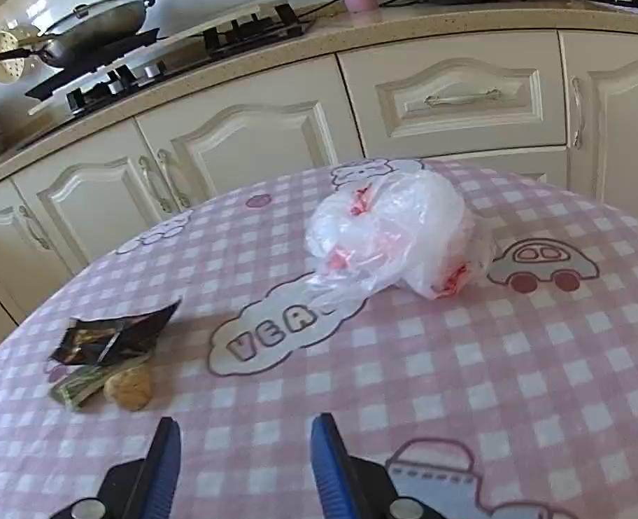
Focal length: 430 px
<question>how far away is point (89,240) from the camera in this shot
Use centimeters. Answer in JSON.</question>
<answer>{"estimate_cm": 97.5}</answer>
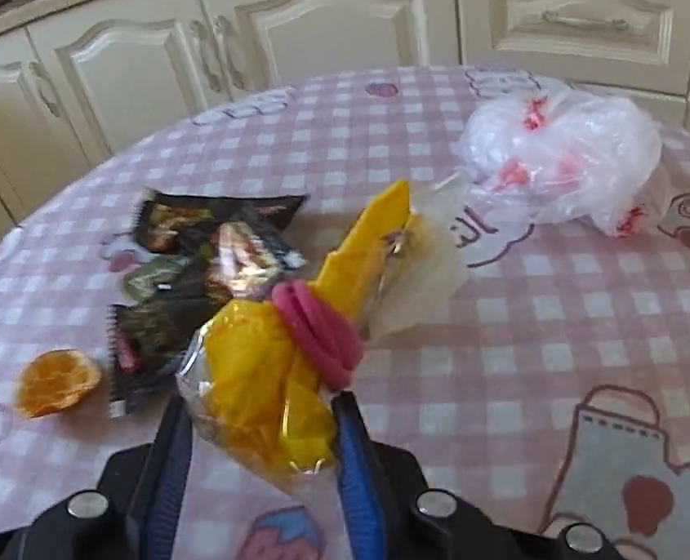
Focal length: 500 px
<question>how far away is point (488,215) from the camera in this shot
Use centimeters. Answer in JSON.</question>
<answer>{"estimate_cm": 24.5}</answer>
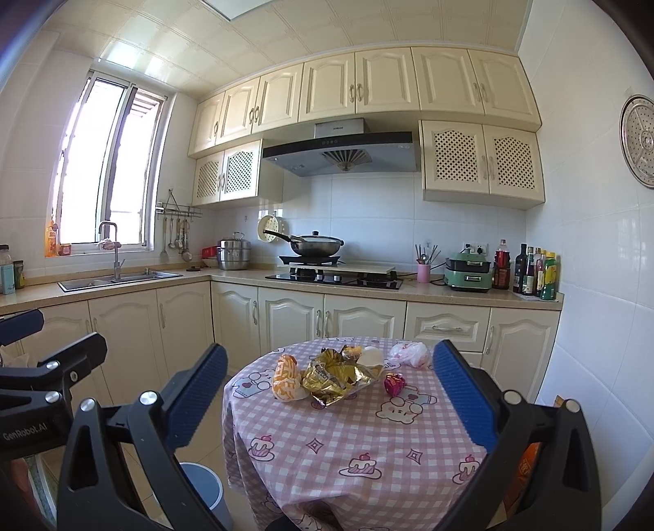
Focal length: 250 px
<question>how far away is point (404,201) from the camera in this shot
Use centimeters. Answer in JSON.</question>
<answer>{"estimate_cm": 163.6}</answer>
